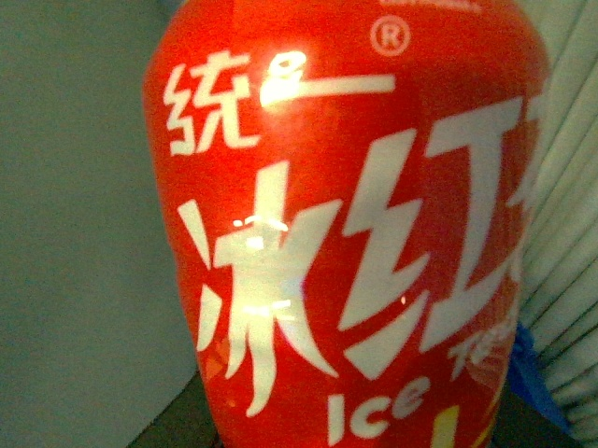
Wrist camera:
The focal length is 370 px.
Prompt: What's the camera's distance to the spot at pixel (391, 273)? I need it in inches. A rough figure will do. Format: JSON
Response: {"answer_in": 2}

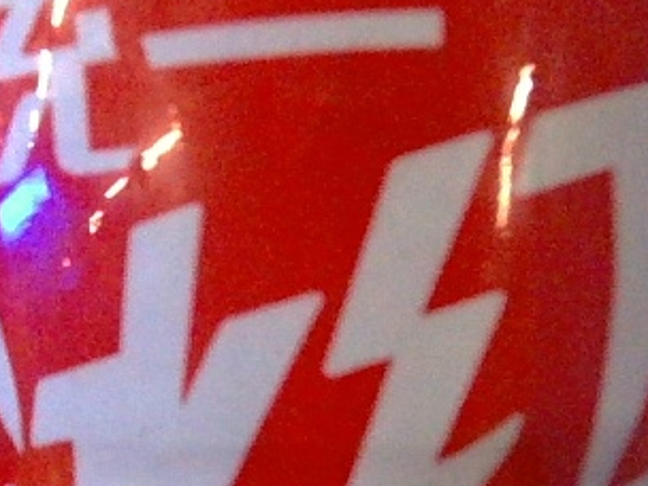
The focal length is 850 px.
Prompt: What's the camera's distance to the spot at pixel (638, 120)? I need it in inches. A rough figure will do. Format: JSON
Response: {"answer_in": 2}

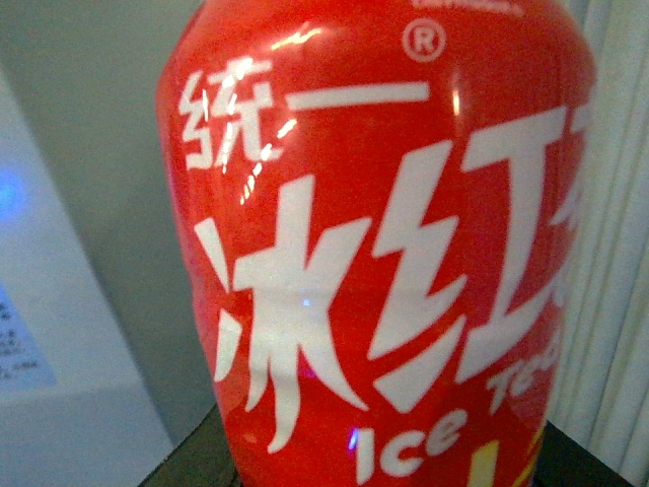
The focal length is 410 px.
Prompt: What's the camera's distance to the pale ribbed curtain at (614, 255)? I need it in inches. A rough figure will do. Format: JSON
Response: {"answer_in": 17}

